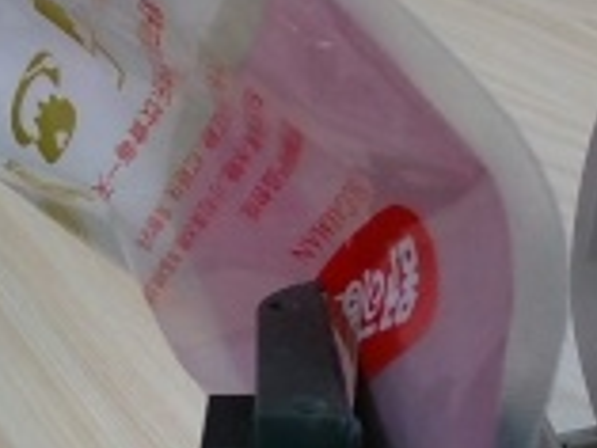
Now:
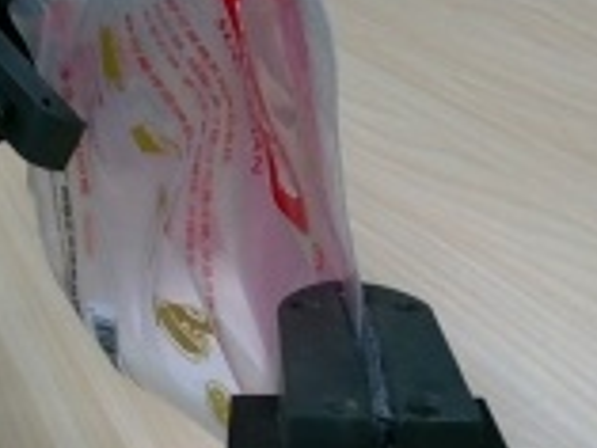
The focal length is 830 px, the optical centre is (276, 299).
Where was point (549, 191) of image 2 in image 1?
[439, 37]
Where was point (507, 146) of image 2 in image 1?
out of view
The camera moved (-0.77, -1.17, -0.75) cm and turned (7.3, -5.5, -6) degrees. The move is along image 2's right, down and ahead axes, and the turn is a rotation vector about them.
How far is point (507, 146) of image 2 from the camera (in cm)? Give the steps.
Same point in image 1: out of view, so can't triangulate
Depth ≈ 45.9 cm
